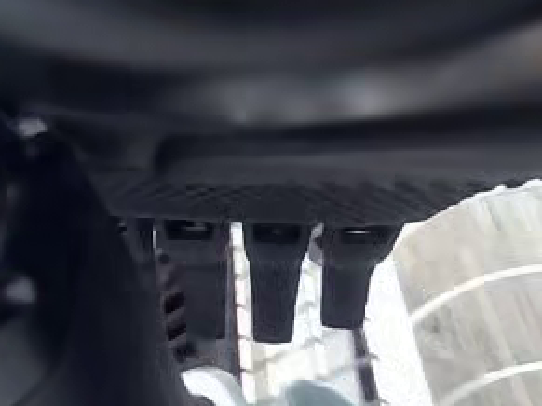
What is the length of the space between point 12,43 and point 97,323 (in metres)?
0.025

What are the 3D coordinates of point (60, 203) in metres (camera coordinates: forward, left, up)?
(0.054, 0.020, 0.000)

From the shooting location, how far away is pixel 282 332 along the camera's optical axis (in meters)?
0.170

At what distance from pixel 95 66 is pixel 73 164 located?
13 millimetres

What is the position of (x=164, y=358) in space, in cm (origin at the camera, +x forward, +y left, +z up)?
(6.3, 1.2, -1.8)

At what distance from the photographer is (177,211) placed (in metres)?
0.094

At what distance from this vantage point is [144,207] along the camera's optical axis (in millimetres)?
94

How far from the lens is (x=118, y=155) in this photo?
2.53 inches

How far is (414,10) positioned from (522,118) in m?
0.016

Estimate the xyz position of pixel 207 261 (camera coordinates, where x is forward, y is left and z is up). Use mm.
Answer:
(146, 17, -16)

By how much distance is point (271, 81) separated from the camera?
5.1cm

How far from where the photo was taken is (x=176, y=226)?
5.13 inches

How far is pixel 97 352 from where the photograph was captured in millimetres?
51

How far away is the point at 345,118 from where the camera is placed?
5.5 cm

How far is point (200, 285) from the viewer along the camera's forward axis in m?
0.150
